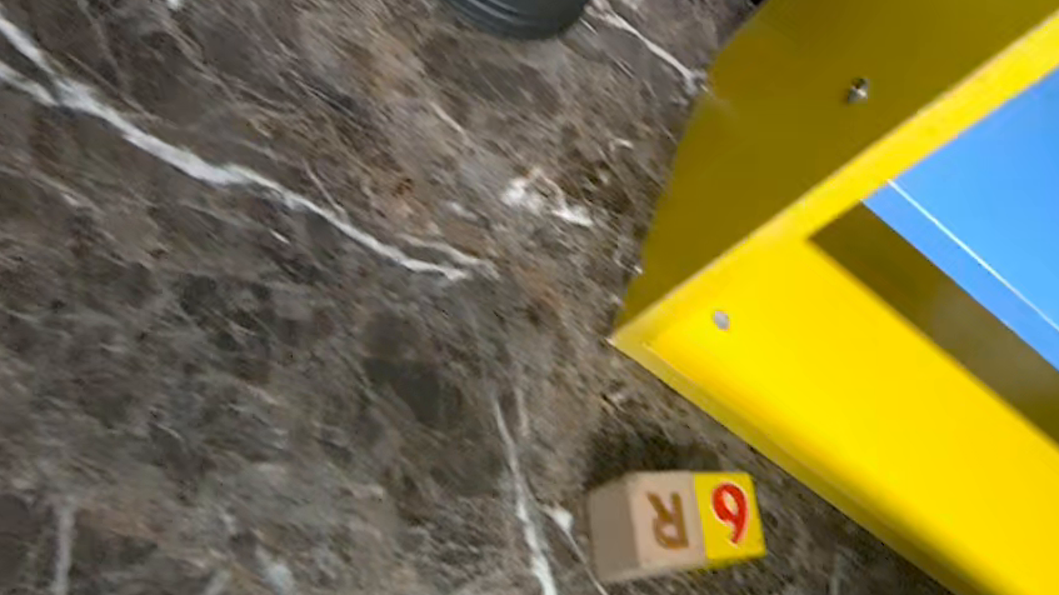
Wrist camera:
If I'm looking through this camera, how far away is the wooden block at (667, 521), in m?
0.294 m
